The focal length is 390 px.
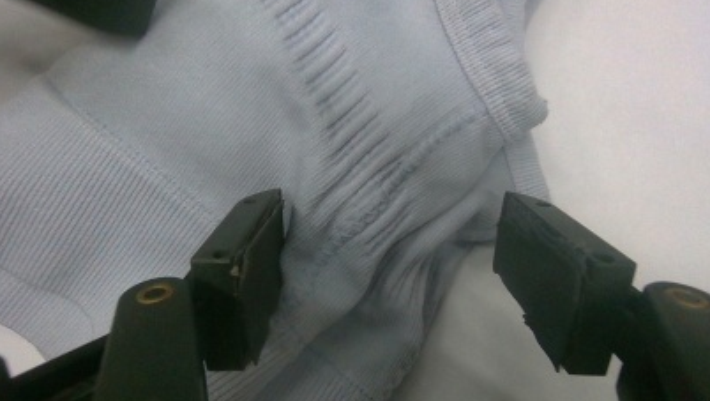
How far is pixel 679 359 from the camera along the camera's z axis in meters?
0.051

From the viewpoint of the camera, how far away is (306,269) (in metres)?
0.093

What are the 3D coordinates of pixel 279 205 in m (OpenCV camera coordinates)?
(-0.018, 0.001, 0.091)

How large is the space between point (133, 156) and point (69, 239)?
26 mm

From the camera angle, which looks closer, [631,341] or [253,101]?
[631,341]

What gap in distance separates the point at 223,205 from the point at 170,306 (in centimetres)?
4.1

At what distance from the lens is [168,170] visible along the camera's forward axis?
0.098 m

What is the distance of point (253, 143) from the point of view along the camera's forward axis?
10.0 centimetres

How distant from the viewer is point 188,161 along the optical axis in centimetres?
9.9

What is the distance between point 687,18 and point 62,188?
9.52 inches

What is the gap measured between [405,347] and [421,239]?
0.028 metres

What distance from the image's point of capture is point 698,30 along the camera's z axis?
0.164m

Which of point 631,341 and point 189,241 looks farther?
point 189,241

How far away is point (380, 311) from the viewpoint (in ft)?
0.327

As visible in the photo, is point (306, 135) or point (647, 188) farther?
point (647, 188)

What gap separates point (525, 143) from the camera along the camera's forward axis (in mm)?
109

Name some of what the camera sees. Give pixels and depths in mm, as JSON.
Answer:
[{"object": "ribbed hem", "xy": [493, 60], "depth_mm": 97}]

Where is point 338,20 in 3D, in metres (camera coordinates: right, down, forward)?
(-0.004, -0.048, 0.102)
